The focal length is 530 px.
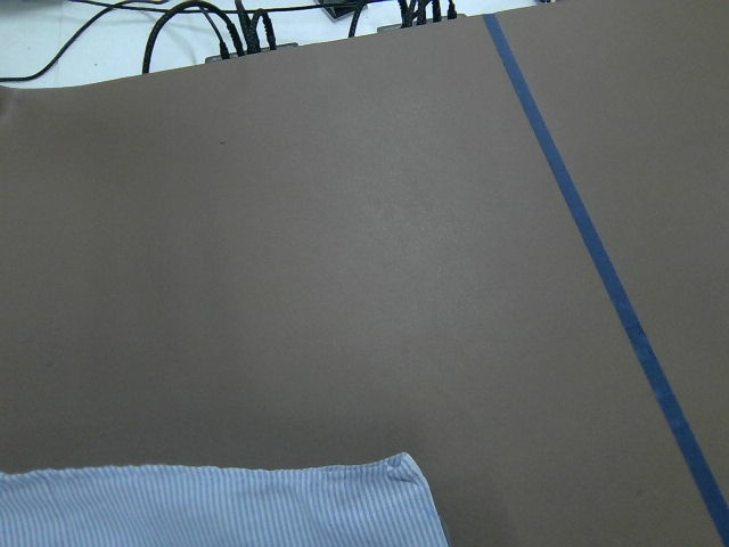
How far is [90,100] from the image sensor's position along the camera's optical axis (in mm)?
382

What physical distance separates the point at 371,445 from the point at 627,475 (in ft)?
0.419

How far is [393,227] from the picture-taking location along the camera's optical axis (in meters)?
0.329

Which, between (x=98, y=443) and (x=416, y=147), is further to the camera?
(x=416, y=147)

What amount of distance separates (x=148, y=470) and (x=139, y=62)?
0.445 meters

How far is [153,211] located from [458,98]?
22.3 cm

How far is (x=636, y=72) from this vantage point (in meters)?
0.384

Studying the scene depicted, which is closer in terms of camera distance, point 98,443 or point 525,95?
point 98,443

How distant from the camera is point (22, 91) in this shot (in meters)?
0.381

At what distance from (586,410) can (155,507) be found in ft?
0.735

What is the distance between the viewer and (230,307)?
308 mm

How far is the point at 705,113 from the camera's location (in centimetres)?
36.5

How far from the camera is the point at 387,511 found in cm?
25.2

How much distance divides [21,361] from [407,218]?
238 millimetres

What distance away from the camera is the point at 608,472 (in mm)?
263

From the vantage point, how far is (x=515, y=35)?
0.404 m

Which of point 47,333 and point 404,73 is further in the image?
point 404,73

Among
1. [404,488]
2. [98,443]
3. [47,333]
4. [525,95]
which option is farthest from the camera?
[525,95]

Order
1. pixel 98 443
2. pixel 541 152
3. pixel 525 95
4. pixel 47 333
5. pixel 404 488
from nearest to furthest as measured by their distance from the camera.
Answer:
pixel 404 488 → pixel 98 443 → pixel 47 333 → pixel 541 152 → pixel 525 95

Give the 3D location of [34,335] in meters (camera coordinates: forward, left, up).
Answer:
(0.302, 0.190, -0.037)

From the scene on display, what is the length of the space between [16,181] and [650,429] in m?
0.414

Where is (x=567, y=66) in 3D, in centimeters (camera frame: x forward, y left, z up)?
(38.8, -14.9, 15.1)

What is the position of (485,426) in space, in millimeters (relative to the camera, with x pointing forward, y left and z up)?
(274, -62, -81)
